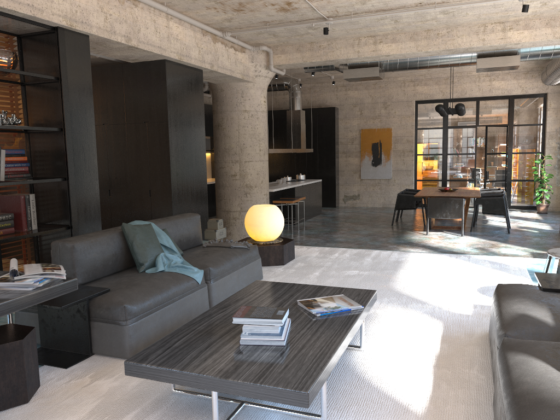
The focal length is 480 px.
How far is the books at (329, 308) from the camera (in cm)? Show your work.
Edge pixels: (297, 300), (363, 307)
Physical span ≈ 40.7 cm
Span in pixels = √((363 - 297)² + (307 - 300)²) = 66 px
Distance from the camera = focal length × physical span / span in pixels = 480 × 40.7 / 66 = 296.0 cm
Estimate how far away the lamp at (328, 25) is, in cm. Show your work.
Edge pixels: (329, 18), (325, 35)
Physical span ≈ 25.9 cm
Span in pixels = √((329 - 325)² + (35 - 18)²) = 17 px
Distance from the camera = focal length × physical span / span in pixels = 480 × 25.9 / 17 = 731.3 cm
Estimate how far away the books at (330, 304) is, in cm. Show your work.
Edge pixels: (297, 300), (363, 308)
Physical span ≈ 40.6 cm
Span in pixels = √((363 - 297)² + (308 - 300)²) = 66 px
Distance from the camera = focal length × physical span / span in pixels = 480 × 40.6 / 66 = 295.3 cm
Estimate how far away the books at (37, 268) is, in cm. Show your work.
Edge pixels: (9, 268), (65, 271)
Physical span ≈ 32.1 cm
Span in pixels = √((65 - 9)² + (271 - 268)²) = 56 px
Distance from the camera = focal length × physical span / span in pixels = 480 × 32.1 / 56 = 275.1 cm
